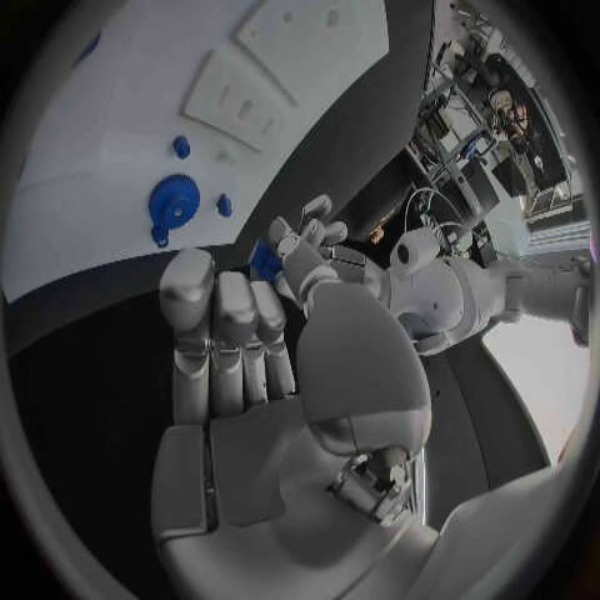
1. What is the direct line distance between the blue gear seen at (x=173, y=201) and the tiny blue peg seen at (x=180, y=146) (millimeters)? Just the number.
49
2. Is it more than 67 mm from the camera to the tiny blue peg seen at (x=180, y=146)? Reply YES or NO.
YES
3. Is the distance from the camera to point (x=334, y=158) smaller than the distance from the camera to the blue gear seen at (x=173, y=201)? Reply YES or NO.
NO
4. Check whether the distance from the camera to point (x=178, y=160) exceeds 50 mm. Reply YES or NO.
YES
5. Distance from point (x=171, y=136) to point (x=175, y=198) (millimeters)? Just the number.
52
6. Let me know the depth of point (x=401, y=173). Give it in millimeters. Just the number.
932
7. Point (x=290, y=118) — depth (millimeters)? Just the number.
164
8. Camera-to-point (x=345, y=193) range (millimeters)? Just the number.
491
